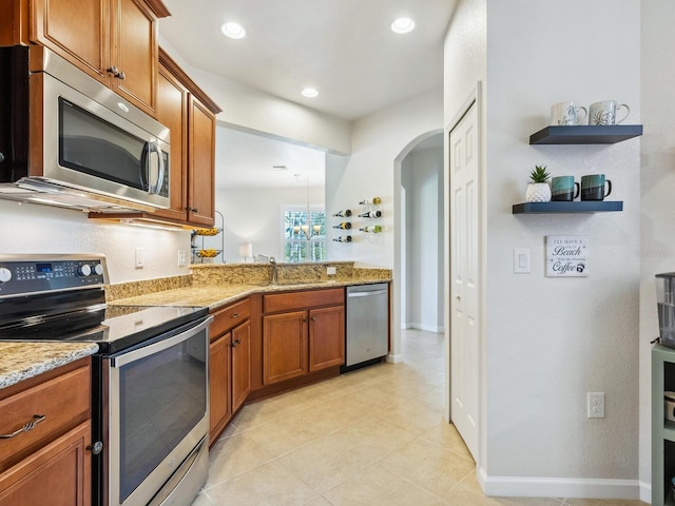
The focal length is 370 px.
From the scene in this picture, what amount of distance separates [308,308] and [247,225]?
19.0 ft

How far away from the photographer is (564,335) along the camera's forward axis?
1774 mm

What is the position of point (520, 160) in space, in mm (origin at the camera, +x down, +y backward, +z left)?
(-438, -1772, -868)

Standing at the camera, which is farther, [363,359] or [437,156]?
[437,156]

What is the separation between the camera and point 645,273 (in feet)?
5.69

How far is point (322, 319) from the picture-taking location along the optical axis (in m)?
3.32

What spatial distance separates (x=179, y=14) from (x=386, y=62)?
5.09 ft

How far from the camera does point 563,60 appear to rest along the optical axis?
176 centimetres

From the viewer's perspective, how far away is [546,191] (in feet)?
5.39

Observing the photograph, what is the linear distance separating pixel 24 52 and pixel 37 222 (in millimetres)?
783

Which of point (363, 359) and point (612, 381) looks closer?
point (612, 381)

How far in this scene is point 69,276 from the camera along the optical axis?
1730mm

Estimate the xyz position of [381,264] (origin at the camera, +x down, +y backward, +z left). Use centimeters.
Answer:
(12, -400, -47)

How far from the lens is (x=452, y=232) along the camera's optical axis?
2.49 meters

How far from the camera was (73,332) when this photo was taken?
4.40ft

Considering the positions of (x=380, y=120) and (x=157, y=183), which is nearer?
(x=157, y=183)

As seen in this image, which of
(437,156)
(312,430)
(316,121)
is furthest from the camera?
(437,156)

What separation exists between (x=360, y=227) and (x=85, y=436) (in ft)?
11.2

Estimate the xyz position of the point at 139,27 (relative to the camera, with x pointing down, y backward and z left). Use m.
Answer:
(-1.07, -1.77, 0.94)

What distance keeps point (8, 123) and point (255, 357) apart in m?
2.10

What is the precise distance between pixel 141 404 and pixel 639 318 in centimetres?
216

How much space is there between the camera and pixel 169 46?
8.91ft

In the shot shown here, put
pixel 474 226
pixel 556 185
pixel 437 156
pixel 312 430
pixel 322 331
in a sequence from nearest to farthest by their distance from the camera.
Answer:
pixel 556 185
pixel 474 226
pixel 312 430
pixel 322 331
pixel 437 156
